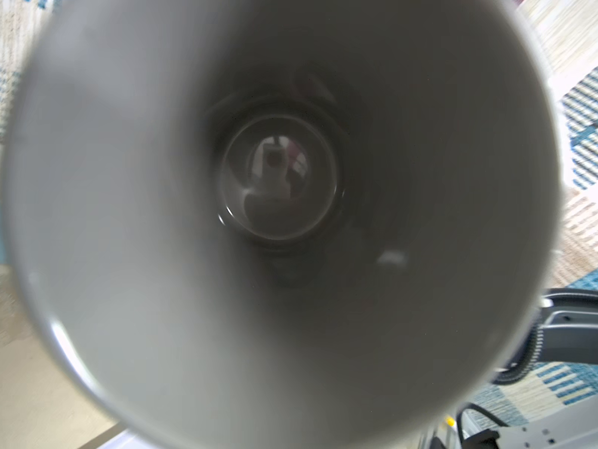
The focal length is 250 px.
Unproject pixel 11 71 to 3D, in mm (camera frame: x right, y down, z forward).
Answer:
(-411, -204, 332)

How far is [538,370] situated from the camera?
1.973 feet

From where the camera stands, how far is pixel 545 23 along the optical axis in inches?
22.28

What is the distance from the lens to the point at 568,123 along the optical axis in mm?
551

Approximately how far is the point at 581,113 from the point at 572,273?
12.12 inches

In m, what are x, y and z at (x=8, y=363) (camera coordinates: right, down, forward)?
(-0.274, 0.123, 0.227)

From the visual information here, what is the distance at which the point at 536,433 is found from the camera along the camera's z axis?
0.354m

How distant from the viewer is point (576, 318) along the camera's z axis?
269mm

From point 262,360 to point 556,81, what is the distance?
817mm

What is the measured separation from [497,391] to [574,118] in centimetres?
59.9

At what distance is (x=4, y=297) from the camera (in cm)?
25.2

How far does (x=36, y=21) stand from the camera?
0.316 metres

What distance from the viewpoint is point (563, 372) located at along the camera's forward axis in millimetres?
579

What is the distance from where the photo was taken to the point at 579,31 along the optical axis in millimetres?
539

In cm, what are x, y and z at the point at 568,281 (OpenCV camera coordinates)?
(56.8, 11.2, 56.3)

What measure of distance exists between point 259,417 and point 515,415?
0.865 metres
